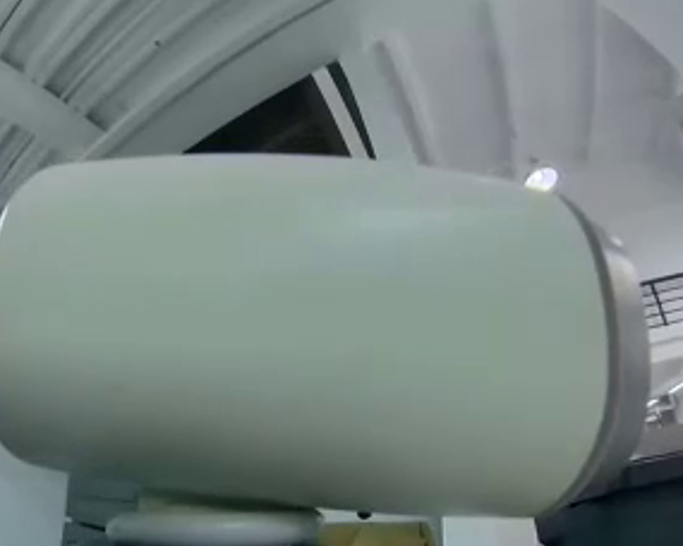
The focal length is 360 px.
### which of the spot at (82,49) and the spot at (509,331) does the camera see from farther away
the spot at (82,49)

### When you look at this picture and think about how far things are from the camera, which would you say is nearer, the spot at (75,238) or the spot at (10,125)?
the spot at (75,238)

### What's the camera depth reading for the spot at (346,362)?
approx. 2.3 in

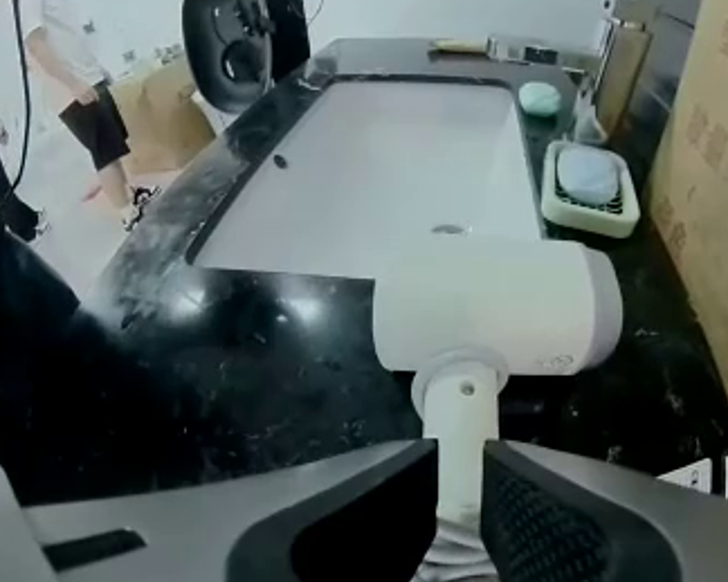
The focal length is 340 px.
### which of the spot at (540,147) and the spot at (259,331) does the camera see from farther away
the spot at (540,147)

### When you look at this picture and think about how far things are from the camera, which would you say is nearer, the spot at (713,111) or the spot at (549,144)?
the spot at (713,111)

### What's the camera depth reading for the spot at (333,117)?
approx. 18.3 in

